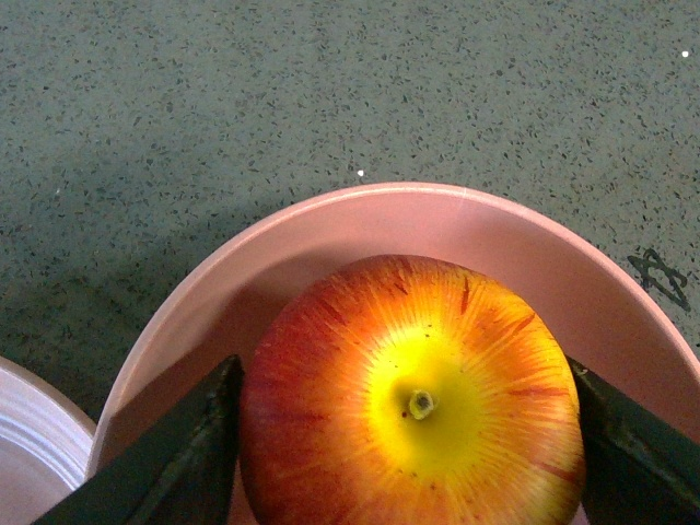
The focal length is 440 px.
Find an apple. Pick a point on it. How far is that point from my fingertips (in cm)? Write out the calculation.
Where the fingertips would meet: at (388, 360), depth ≈ 10.2 cm
Apple: at (409, 396), depth ≈ 7.7 cm
Forward = object depth − fingertip depth = 7.7 − 10.2 = -2.5 cm
Right of the fingertips ≈ 0.2 cm
Down from the fingertips ≈ 0.1 cm
Distance = √(forward² + right² + down²) = √((-2.5)² + 0.2² + 0.1²) = 2.5 cm
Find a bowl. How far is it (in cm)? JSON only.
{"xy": [608, 325], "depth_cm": 10.7}
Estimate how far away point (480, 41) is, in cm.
21.0
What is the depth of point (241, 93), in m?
0.186
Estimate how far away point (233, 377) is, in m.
0.089
